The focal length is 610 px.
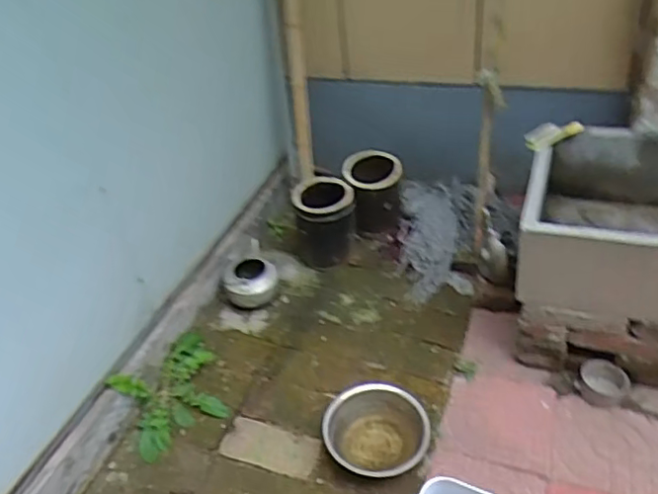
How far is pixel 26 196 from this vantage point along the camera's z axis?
2.326 meters

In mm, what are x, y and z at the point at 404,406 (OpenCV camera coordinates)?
(181, 383, 1464)

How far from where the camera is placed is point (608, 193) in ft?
5.426

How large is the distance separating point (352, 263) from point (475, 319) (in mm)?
422

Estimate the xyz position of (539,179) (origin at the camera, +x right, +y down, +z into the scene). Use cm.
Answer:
(50.7, -16.3, 146.5)

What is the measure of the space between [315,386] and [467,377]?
394mm

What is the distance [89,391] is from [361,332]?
721 millimetres

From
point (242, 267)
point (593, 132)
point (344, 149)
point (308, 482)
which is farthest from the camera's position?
point (344, 149)

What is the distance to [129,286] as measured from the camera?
60.47 inches

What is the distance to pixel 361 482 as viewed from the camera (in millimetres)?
1352

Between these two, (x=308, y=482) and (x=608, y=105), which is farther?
(x=608, y=105)

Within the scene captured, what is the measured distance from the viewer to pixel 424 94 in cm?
195.2

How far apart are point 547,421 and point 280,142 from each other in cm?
119.4

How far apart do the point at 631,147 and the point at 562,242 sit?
44.1 centimetres

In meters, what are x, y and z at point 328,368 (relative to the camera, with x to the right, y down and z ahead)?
(-0.001, 0.322, 1.621)

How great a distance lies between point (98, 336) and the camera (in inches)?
56.85

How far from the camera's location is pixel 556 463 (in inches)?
54.11

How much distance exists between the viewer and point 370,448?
1.411 m

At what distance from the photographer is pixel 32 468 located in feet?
4.180

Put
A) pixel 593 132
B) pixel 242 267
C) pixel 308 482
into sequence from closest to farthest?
pixel 308 482, pixel 593 132, pixel 242 267

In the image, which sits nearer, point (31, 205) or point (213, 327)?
point (213, 327)

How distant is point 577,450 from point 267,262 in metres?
0.957
